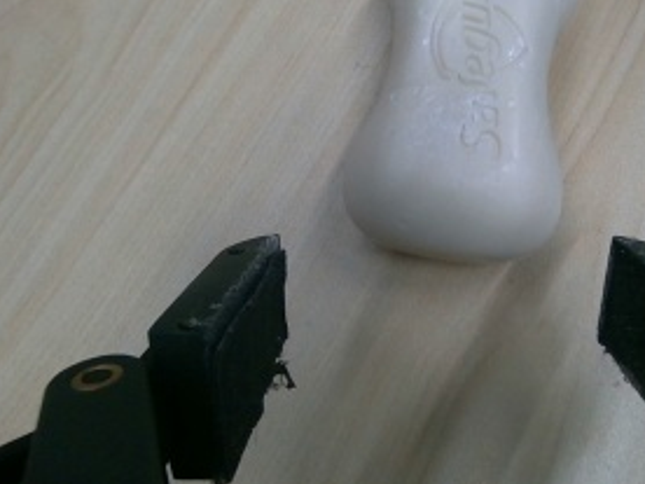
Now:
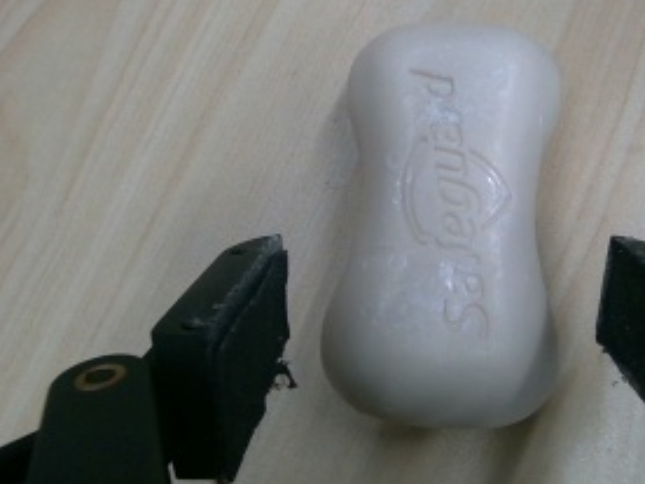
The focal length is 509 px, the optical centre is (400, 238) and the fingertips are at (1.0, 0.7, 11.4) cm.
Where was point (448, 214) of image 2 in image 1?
[470, 56]
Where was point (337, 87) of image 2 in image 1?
out of view
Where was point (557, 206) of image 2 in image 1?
[568, 95]
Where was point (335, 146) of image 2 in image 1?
[368, 32]
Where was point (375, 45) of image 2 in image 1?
out of view
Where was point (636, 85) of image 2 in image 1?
out of view
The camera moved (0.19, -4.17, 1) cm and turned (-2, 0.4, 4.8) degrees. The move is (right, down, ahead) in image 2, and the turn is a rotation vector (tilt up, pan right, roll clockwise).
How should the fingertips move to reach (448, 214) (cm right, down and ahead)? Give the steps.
Match in image 1: (470, 56)
Lens distortion: small
Without the rotation = (470, 56) rotated by (2, -0.4, -4.8) degrees = (451, 31)
Shift in y = 31 - 214 = -183 px
Pixels from centre = 31 - 238 = -207 px
Depth = (focal length * move down - pixels from centre * move ahead) / shift = (509 * (-4.17) - (-207) * 1) / (-183) = (-2122.53 - (-207)) / (-183) = -1915.53 / (-183) = 10.5 cm
Right of the camera = (x - centre x) * depth / focal length = (448 - 400) * 10.5 / 509 = 1.0 cm
Down from the camera = (y - centre y) * depth / focal length = (214 - 238) * 10.5 / 509 = -0.5 cm
Offset = (right, down, depth) - fingertips = (1.0, -0.5, 10.5) - (1.0, 0.7, 11.4) = (0.0, -1.2, -0.9) cm
Would closing now pinch that exact spot? maybe
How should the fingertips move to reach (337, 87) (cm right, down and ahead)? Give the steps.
Match in image 1: out of view, so can't triangulate
Depth by eye ~ 14.6 cm
Right of the camera = (x - centre x) * depth / focal length = (337 - 400) * 14.6 / 509 = -1.8 cm
Down from the camera = (y - centre y) * depth / focal length = (87 - 238) * 14.6 / 509 = -4.3 cm
Offset = (right, down, depth) - fingertips = (-1.8, -4.3, 14.6) - (1.0, 0.7, 11.4) = (-2.8, -5.0, 3.2) cm
Would closing now pinch that exact spot? no
